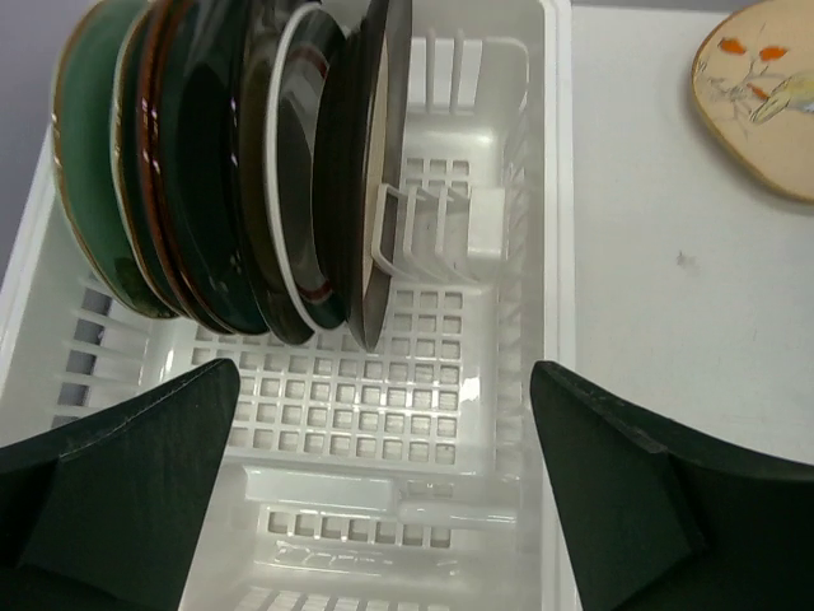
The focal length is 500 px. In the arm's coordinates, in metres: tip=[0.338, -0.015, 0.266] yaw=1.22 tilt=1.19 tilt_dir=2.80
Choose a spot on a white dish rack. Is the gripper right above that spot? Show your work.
White dish rack: pixel (383, 486)
Going straight down, the gripper lands at: (401, 429)
Gap right in the picture ≈ -0.011 m
Gap up in the picture ≈ -0.040 m
Picture right, in the arm's axes = (cos(yaw), sin(yaw)) = (cos(1.22), sin(1.22)) = (0.344, 0.939)
Picture up, in the arm's axes = (-sin(yaw), cos(yaw)) = (-0.939, 0.344)
Move = gap right × picture right + gap up × picture up = -0.011 × (0.344, 0.939) + (-0.040) × (-0.939, 0.344) = (0.034, -0.024) m
Goal = tip + move = (0.338, -0.015) + (0.034, -0.024) = (0.372, -0.039) m
Distance to move = √(0.034² + (-0.024)²) = 0.042 m
Lined up (within 0.02 m)? 0.042 ≥ 0.02, so no
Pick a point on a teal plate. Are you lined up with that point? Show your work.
Teal plate: pixel (83, 82)
Going straight down, the gripper lands at: (401, 429)
Gap right in the picture ≈ -0.150 m
Gap up in the picture ≈ 0.149 m
Picture right, in the arm's axes = (cos(yaw), sin(yaw)) = (cos(1.22), sin(1.22)) = (0.344, 0.939)
Picture up, in the arm's axes = (-sin(yaw), cos(yaw)) = (-0.939, 0.344)
Move = gap right × picture right + gap up × picture up = -0.150 × (0.344, 0.939) + 0.149 × (-0.939, 0.344) = (-0.192, -0.090) m
Goal = tip + move = (0.338, -0.015) + (-0.192, -0.090) = (0.146, -0.105) m
Distance to move = √((-0.192)² + (-0.090)²) = 0.212 m
Lined up (within 0.02 m)? 0.212 ≥ 0.02, so no
